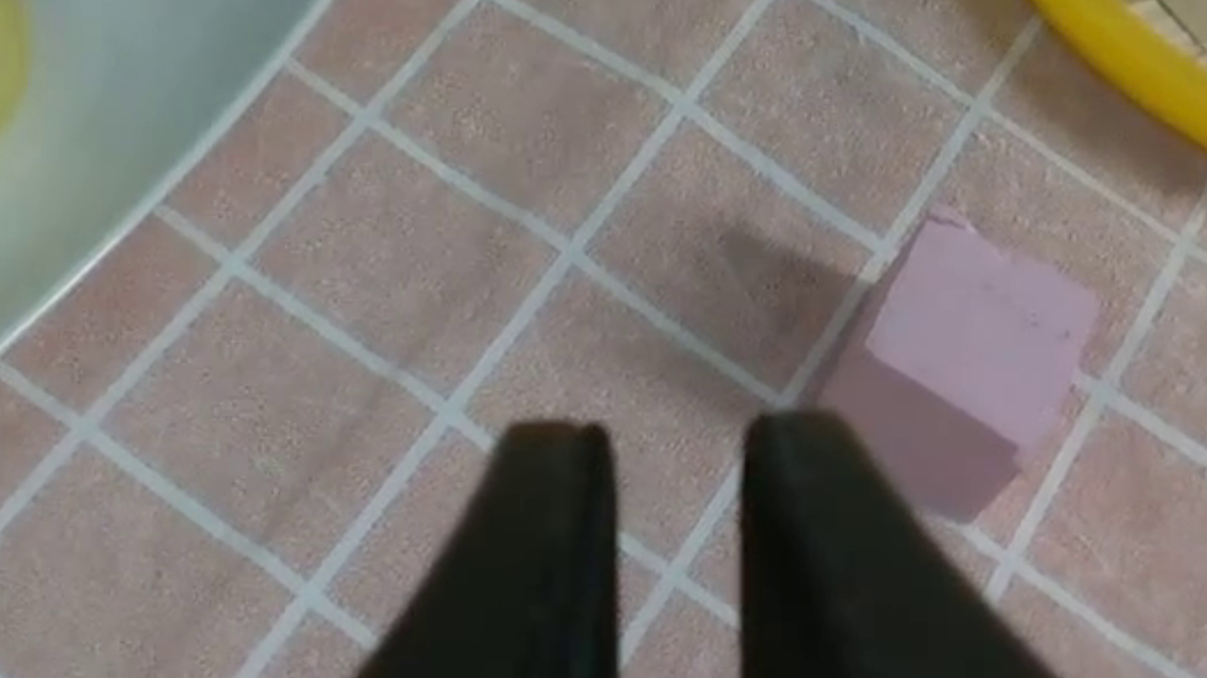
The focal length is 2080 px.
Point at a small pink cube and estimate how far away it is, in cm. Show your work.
Location: (957, 368)
Edge pixels: (868, 317), (1051, 426)
Size in pixels = sqrt((1051 - 868)^2 + (426 - 317)^2) = 213 px
Physical size ≈ 3.6 cm
Depth = focal length * physical size / size in pixels = 2080 * 3.6 / 213 = 35.2 cm
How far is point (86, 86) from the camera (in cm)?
39.3
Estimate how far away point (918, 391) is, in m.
0.36
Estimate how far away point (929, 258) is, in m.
0.37
